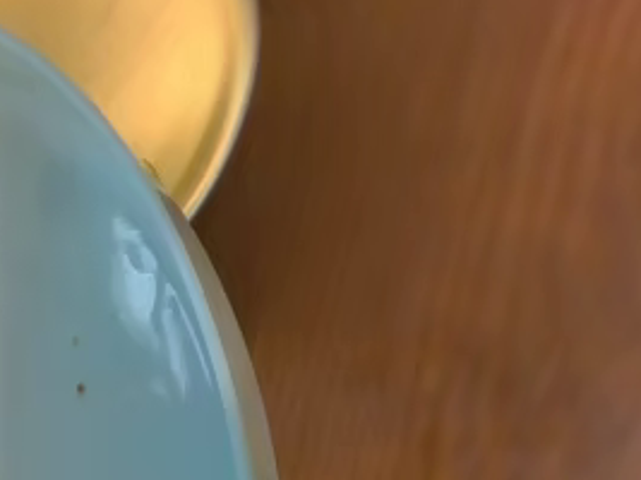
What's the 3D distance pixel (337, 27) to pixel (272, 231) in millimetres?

about 76 mm

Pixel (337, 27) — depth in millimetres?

about 282 mm

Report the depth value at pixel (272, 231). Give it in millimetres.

about 271 mm

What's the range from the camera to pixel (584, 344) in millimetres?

about 242 mm

